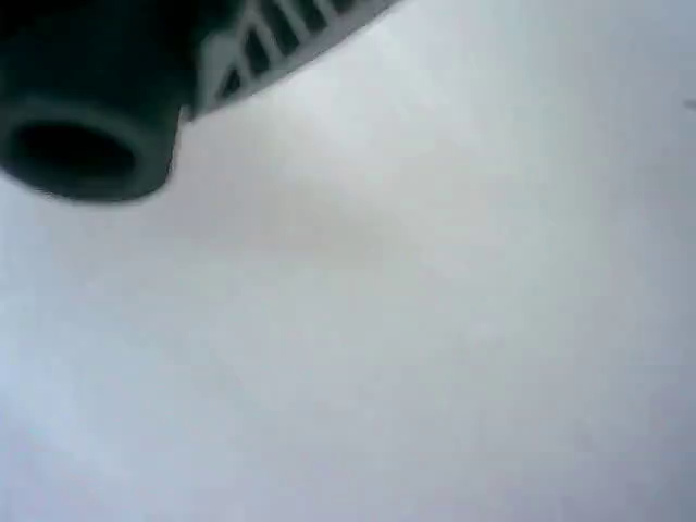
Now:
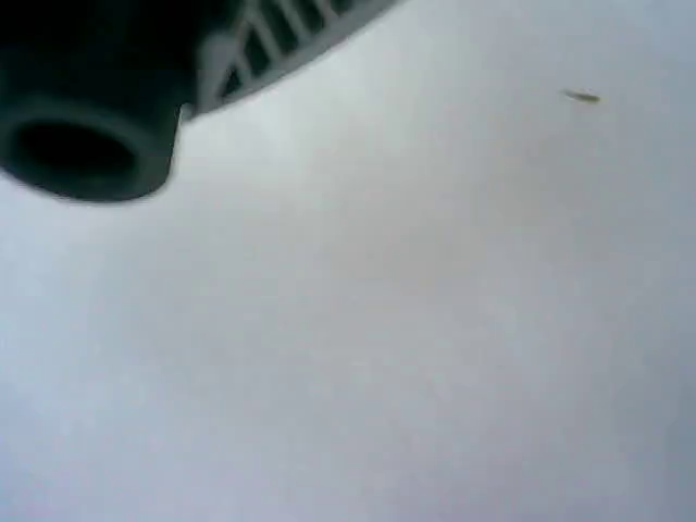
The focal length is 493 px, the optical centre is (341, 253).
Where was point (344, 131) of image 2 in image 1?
[305, 87]
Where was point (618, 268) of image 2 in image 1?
[623, 239]
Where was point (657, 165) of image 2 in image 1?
[678, 123]
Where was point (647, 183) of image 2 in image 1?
[665, 144]
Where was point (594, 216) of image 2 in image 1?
[601, 183]
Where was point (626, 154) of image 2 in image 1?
[644, 111]
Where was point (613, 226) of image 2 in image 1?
[622, 194]
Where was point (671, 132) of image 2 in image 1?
out of view
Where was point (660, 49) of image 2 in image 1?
out of view
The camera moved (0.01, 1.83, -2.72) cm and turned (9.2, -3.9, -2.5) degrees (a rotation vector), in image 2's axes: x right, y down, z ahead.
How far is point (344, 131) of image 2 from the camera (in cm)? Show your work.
Match in image 1: (305, 87)
Lens distortion: small
Corrected for the turn = (305, 87) rotated by (-9.2, 3.9, 2.5) degrees = (345, 171)
Shift in y = 171 − 131 = 40 px
Pixels from centre = 171 − 253 = -82 px
Depth = (focal length × move down − pixels from centre × move ahead) / shift = (493 × 1.83 − (-82) × (-2.72)) / 40 = (902.19 − 223.04) / 40 = 679.15 / 40 = 17.0 cm
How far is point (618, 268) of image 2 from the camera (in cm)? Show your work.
Match in image 1: (623, 239)
Lens distortion: small
Corrected for the turn = (623, 239) rotated by (-9.2, 3.9, 2.5) degrees = (671, 333)
Shift in y = 333 − 268 = 65 px
Pixels from centre = 333 − 253 = 80 px
Depth = (focal length × move down − pixels from centre × move ahead) / shift = (493 × 1.83 − 80 × (-2.72)) / 65 = (902.19 − (-217.6)) / 65 = 1119.79 / 65 = 17.2 cm
